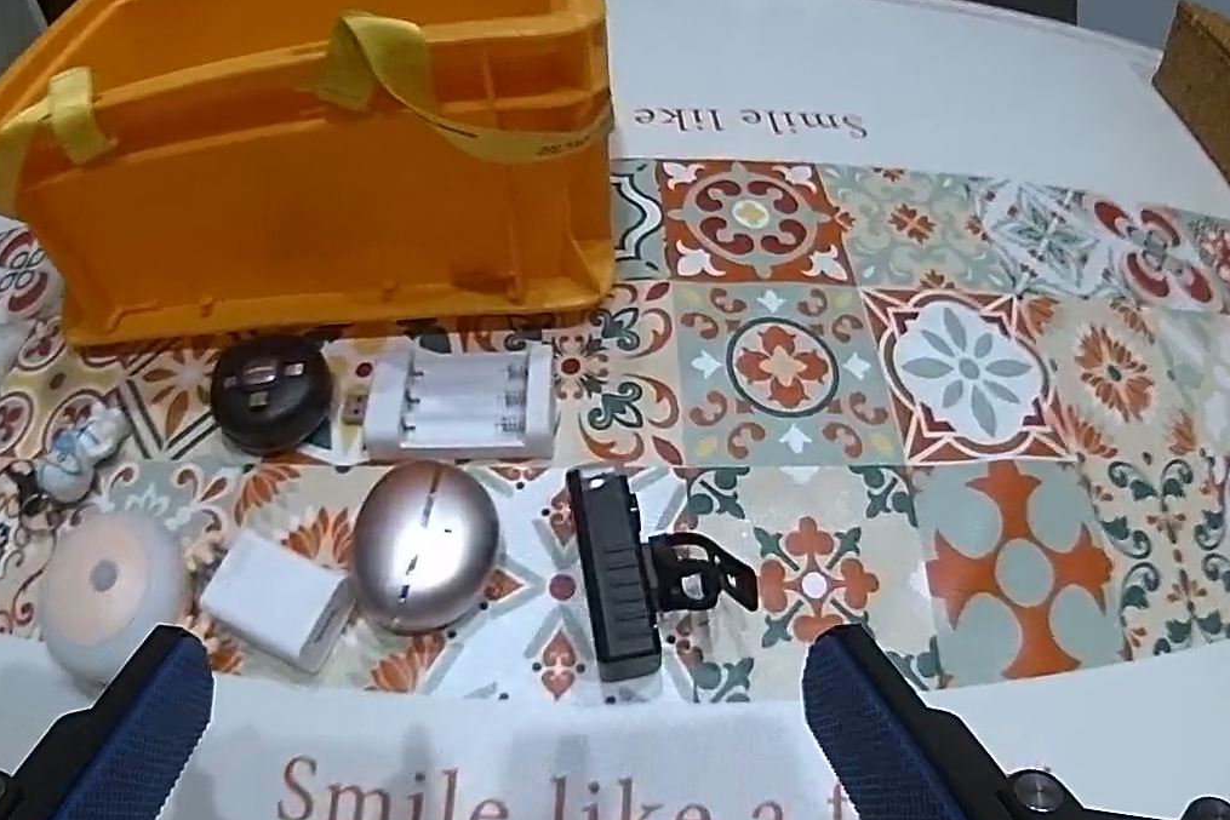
Splitting the picture with one vertical line so the white battery charger at (464, 406) and the small figurine keychain at (76, 454) land on different sides, which side gets the white battery charger at (464, 406): right or left? Answer in JSON. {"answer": "right"}
Setting something down next to the patterned runner at (979, 367) but not between the white battery charger at (464, 406) and the patterned runner at (979, 367), which side of the patterned runner at (979, 367) should it go, right or left? Answer in JSON. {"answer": "right"}
If a level laser beam moves upward across the image from its bottom, which of the white battery charger at (464, 406) or the white plug adapter at (279, 600) does it cross first? Answer in JSON. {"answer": "the white plug adapter"}
If this photo were rotated a full 360 degrees, would the white plug adapter at (279, 600) end up to the right or left of the small figurine keychain at (76, 454)? Answer in JSON. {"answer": "right"}
To shrink the gap between the white plug adapter at (279, 600) and the patterned runner at (979, 367), which way in the picture should the white plug adapter at (279, 600) be slid, right or left? Answer in JSON. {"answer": "right"}
If this photo were flipped upside down, would the white battery charger at (464, 406) appear below the white plug adapter at (279, 600)? Answer in JSON. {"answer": "yes"}
